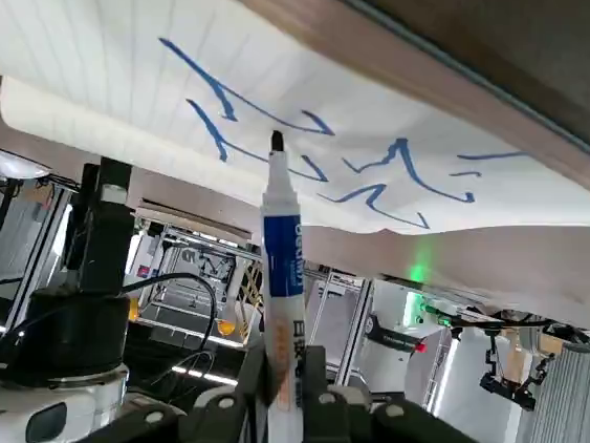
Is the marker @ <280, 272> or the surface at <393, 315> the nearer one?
The marker @ <280, 272> is nearer.
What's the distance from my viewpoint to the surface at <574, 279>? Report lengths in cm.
Approximately 26.6 cm.
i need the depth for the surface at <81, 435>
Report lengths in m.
Roughly 0.307 m.
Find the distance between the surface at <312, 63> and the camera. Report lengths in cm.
It's roughly 9.1 cm from the lens.
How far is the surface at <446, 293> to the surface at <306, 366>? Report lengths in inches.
~31.2 in
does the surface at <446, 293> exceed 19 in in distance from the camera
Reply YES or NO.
YES
